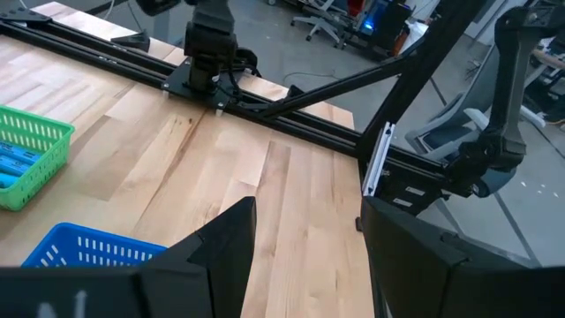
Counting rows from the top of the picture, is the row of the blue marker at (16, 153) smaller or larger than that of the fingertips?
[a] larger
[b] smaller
b
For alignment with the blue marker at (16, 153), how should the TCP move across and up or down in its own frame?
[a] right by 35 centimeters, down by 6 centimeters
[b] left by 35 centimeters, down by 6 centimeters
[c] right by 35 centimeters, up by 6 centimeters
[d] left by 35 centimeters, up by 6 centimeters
b
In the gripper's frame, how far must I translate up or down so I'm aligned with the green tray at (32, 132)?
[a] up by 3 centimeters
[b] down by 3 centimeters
b
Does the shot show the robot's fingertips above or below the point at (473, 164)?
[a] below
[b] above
a
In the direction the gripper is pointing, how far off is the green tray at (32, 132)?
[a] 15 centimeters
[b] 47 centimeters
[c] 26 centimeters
c
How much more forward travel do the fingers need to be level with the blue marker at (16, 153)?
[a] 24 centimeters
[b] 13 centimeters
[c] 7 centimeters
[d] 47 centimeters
a
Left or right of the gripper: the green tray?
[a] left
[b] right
a
